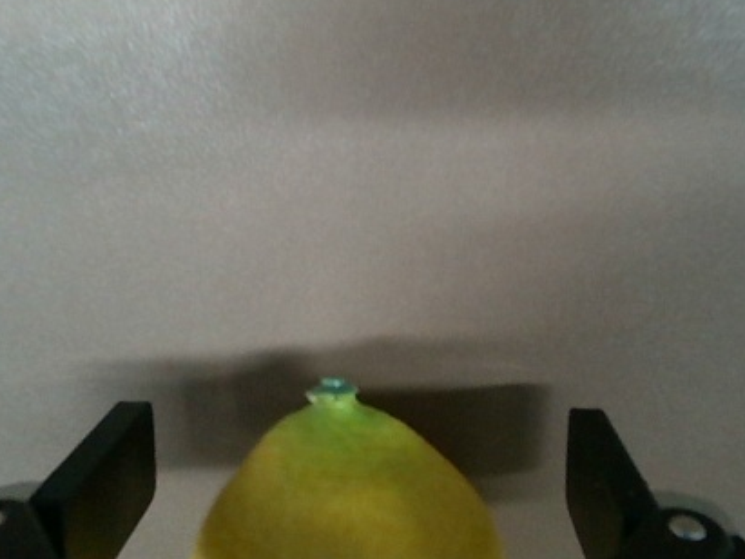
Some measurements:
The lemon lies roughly 43 millimetres from the fingertips.
